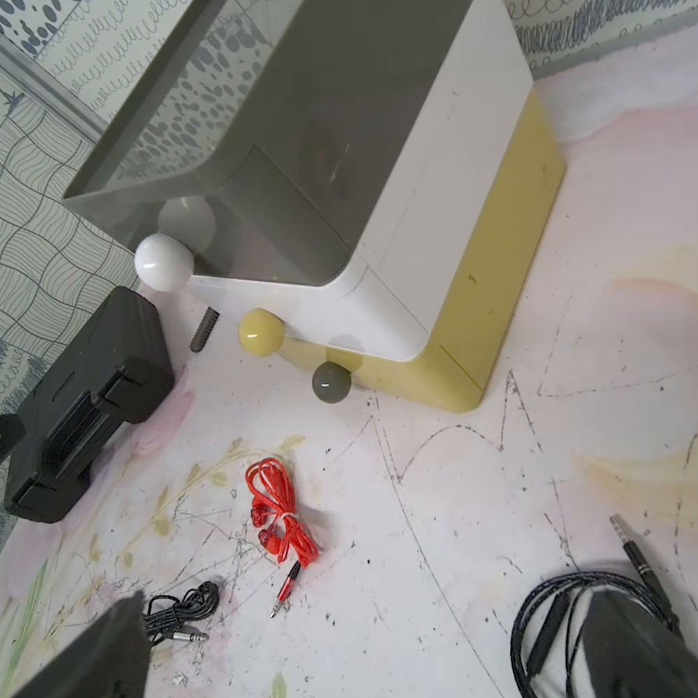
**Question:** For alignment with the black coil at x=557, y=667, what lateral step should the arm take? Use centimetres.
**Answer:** Right 9.0 centimetres

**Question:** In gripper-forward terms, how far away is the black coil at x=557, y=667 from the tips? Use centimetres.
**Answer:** Around 7.5 centimetres

